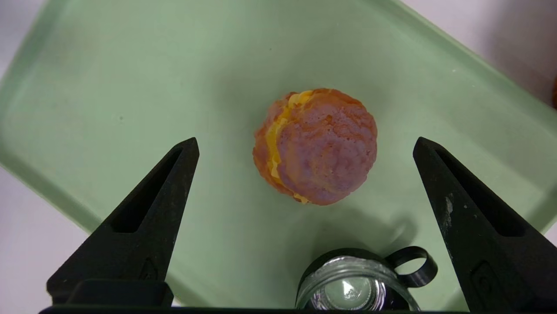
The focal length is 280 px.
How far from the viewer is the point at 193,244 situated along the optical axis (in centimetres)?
22.5

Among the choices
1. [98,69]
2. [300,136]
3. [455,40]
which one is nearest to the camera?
[300,136]

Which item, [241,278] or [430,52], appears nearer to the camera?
[430,52]

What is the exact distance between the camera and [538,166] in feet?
0.644

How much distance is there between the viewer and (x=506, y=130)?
0.197m

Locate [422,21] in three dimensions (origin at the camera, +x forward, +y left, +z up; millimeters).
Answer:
(195, -98, 95)

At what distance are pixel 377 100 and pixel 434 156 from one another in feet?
0.363

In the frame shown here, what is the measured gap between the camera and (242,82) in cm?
21.2

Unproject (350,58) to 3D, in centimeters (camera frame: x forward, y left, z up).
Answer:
(20.3, -5.1, 7.2)

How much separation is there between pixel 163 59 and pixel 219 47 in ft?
0.147

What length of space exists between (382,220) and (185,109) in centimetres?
17.1

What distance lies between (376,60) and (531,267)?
169 millimetres

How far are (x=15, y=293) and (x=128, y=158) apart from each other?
163mm

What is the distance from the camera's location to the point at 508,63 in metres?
0.194

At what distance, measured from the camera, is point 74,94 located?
0.742ft

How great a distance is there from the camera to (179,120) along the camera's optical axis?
0.219 metres

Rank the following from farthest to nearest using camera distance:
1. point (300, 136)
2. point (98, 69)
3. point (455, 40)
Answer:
point (98, 69) → point (455, 40) → point (300, 136)

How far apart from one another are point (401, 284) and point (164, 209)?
0.146m

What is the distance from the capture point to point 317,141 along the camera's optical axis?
6.13 inches

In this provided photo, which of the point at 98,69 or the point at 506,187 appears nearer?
the point at 506,187

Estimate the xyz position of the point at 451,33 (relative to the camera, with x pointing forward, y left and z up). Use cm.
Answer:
(19.6, -11.9, 8.8)

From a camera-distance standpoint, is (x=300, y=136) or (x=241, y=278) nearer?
(x=300, y=136)

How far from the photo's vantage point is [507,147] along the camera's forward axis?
0.648 ft
